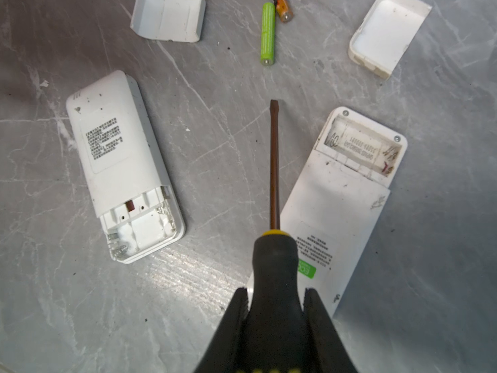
Splitting the image down the middle, would the right piece hold less or more of the remotes than the left piece?
less

Which side should I shove the remotes from, left or right, so it slides out of the frame across the more distant side edge?
left

